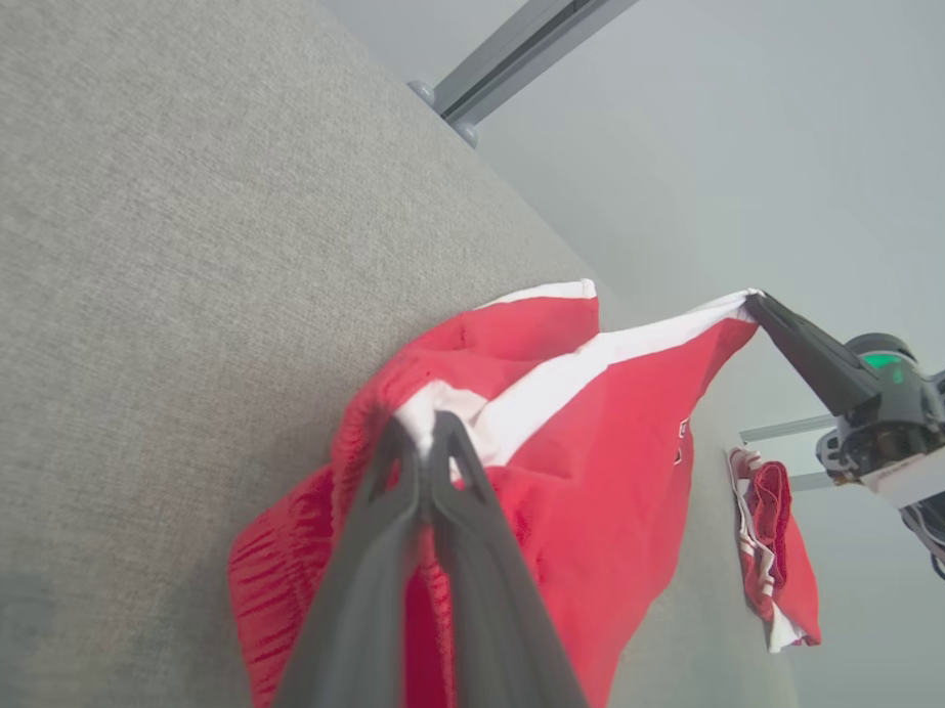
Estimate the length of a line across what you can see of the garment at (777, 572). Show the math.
Real size ≈ 18.3 cm
Endpoints: (755, 453), (791, 644)
Apparent size = √((791 − 755)² + (644 − 453)²) = 194 px
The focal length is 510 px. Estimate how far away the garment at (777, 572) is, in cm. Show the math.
Distance from the camera = focal length × real size ÷ apparent size = 510 × 18.3 ÷ 194 = 48.1 cm
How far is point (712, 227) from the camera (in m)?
0.680
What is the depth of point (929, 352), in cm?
82.2
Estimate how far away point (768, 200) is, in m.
0.631
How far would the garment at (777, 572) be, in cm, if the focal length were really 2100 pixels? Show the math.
Distance from the camera = focal length × real size ÷ apparent size = 2100 × 18.3 ÷ 194 = 198.1 cm
